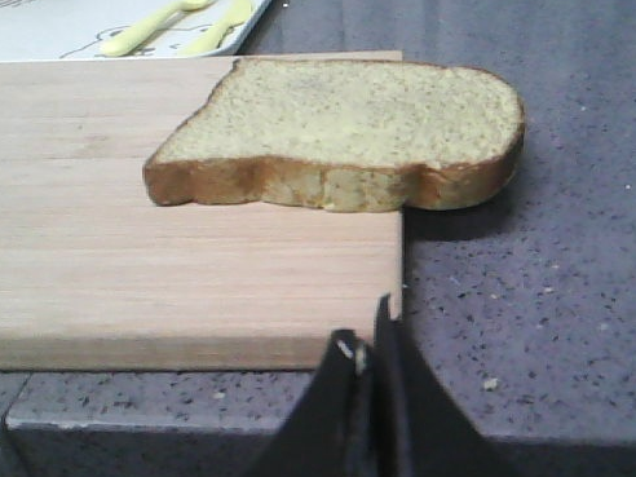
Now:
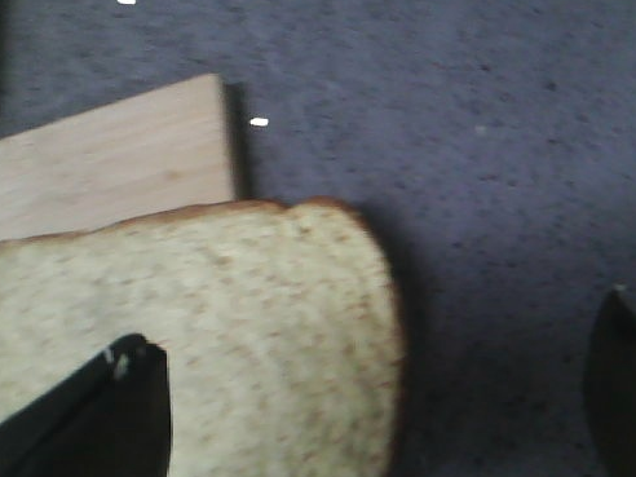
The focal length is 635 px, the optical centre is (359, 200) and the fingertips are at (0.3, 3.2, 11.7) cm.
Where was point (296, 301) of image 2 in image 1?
[449, 94]
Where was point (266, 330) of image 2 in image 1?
[426, 100]
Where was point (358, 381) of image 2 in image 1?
[488, 124]
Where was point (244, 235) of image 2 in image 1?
[417, 72]
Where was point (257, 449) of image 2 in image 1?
[410, 133]
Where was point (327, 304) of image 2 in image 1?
[471, 99]
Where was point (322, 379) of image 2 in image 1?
[462, 120]
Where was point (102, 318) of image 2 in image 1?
[313, 85]
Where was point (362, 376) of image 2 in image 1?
[491, 123]
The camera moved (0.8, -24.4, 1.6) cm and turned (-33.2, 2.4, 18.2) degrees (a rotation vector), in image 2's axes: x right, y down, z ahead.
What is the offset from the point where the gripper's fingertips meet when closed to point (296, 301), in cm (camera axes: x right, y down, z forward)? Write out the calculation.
Same point in image 1: (449, 94)
Lens distortion: small
Without the rotation = (449, 94) rotated by (33.2, -2.4, -18.2) degrees = (324, -407)
Parallax in y = -407 − 301 = -708 px
Pixels from centre = -407 − 200 = -607 px
Depth = (focal length × move down − pixels from centre × move ahead) ÷ parallax = (635 × (-24.4) − (-607) × 1.6) ÷ (-708) = (-15494 − (-971.2)) ÷ (-708) = -14522.8 ÷ (-708) = 20.5 cm
Right of the camera = (x − centre x) × depth ÷ focal length = (296 − 359) × 20.5 ÷ 635 = -2.0 cm
Down from the camera = (y − centre y) × depth ÷ focal length = (301 − 200) × 20.5 ÷ 635 = 3.3 cm
Offset = (right, down, depth) − fingertips = (-2.0, 3.3, 20.5) − (0.3, 3.2, 11.7) = (-2.3, 0.1, 8.8) cm
If I closed now, would that point be between the fingertips? no
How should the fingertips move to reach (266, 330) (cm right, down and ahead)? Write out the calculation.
Same point in image 1: (426, 100)
Lens distortion: small
Without the rotation = (426, 100) rotated by (33.2, -2.4, -18.2) degrees = (298, -386)
Parallax in y = -386 − 330 = -716 px
Pixels from centre = -386 − 200 = -586 px
Depth = (focal length × move down − pixels from centre × move ahead) ÷ parallax = (635 × (-24.4) − (-586) × 1.6) ÷ (-716) = (-15494 − (-937.6)) ÷ (-716) = -14556.4 ÷ (-716) = 20.3 cm
Right of the camera = (x − centre x) × depth ÷ focal length = (266 − 359) × 20.3 ÷ 635 = -3.0 cm
Down from the camera = (y − centre y) × depth ÷ focal length = (330 − 200) × 20.3 ÷ 635 = 4.2 cm
Offset = (right, down, depth) − fingertips = (-3.0, 4.2, 20.3) − (0.3, 3.2, 11.7) = (-3.3, 1.0, 8.6) cm
If I closed now, would that point be between the fingertips? no
